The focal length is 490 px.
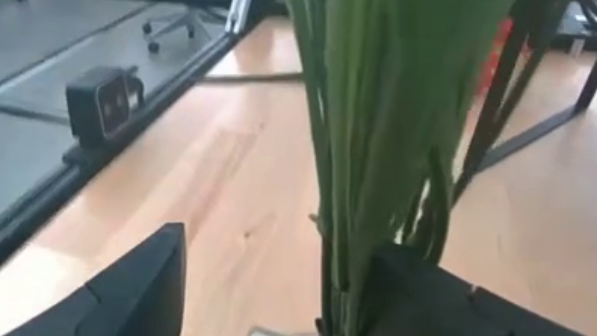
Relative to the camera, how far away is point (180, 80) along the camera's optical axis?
490 mm

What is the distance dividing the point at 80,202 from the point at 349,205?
0.271 meters

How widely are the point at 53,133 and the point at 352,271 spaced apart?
2078mm

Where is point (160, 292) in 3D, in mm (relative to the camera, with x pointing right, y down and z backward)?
(-23, 21, -79)

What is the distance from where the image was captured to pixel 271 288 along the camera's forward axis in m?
0.268

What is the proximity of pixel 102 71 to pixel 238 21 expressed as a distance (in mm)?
321

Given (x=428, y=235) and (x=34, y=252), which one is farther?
(x=34, y=252)

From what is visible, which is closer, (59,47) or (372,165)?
(372,165)

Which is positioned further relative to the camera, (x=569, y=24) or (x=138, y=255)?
(x=569, y=24)

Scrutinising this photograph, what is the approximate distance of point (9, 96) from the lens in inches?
84.91

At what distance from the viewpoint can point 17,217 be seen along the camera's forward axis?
28.9cm

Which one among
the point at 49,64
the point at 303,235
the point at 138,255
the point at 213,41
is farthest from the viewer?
the point at 49,64

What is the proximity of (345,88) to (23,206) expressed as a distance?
0.940 ft

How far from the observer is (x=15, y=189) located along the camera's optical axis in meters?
1.568

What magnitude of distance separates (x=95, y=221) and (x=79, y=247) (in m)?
0.026

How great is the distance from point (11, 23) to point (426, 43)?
11.814ft

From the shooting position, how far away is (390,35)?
0.247ft

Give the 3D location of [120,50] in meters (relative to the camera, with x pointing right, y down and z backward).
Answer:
(-1.036, -0.683, -2.738)

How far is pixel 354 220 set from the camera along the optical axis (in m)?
0.091

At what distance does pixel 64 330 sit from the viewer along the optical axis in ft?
0.191

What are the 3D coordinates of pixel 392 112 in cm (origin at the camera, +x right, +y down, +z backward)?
(1.5, -0.9, -8.2)

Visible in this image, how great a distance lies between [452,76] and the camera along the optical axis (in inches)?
3.28

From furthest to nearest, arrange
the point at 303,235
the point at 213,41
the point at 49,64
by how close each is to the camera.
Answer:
the point at 49,64
the point at 213,41
the point at 303,235
